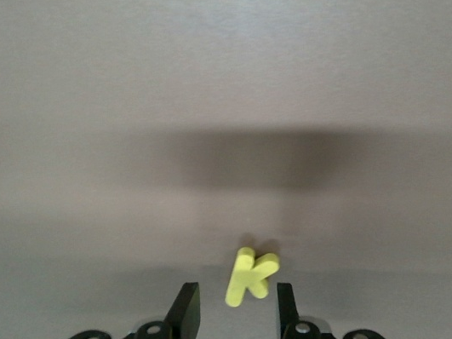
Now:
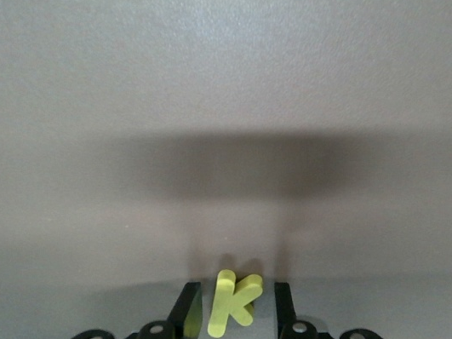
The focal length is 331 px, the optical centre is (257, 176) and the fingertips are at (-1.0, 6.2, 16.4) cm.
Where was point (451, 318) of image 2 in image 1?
[449, 309]
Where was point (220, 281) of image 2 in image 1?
[239, 257]
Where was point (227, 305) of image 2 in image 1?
[244, 278]
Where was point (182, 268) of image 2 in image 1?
[198, 251]
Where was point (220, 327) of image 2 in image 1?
[236, 298]
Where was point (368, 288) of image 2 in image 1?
[372, 278]
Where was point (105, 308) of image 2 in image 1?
[126, 285]
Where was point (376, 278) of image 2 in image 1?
[381, 270]
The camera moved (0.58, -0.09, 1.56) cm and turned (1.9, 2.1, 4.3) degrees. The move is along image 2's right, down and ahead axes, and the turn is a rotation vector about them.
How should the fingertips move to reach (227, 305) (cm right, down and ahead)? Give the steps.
Match in image 1: (244, 278)
Lens distortion: small
With the camera's turn undone = (244, 278) rotated by (-1.9, -2.1, -4.3) degrees = (240, 291)
Shift in y = 291 - 305 = -14 px
Pixels from centre = 291 - 176 = 115 px
Depth = (focal length * move down - pixels from centre * move ahead) / shift = (331 * (-0.09) - 115 * 1.56) / (-14) = (-29.79 - 179.4) / (-14) = -209.19 / (-14) = 14.9 cm
Right of the camera = (x - centre x) * depth / focal length = (227 - 257) * 14.9 / 331 = -1.4 cm
Down from the camera = (y - centre y) * depth / focal length = (305 - 176) * 14.9 / 331 = 5.8 cm
From the fingertips = (right, down, depth) - fingertips = (-1.4, 5.8, 14.9) - (-1.0, 6.2, 16.4) = (-0.4, -0.4, -1.5) cm
Would closing now pinch that exact spot? yes
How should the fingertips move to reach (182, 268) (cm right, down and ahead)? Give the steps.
Match in image 1: (198, 251)
Lens distortion: small
With the camera's turn undone = (198, 251) rotated by (-1.9, -2.1, -4.3) degrees = (191, 268)
Shift in x = 191 - 182 = 9 px, too small to triangulate
Estimated depth ~ 15.8 cm
Right of the camera = (x - centre x) * depth / focal length = (182 - 257) * 15.8 / 331 = -3.6 cm
Down from the camera = (y - centre y) * depth / focal length = (268 - 176) * 15.8 / 331 = 4.4 cm
From the fingertips = (right, down, depth) - fingertips = (-3.6, 4.4, 15.8) - (-1.0, 6.2, 16.4) = (-2.6, -1.8, -0.6) cm
Would closing now pinch that exact spot? no
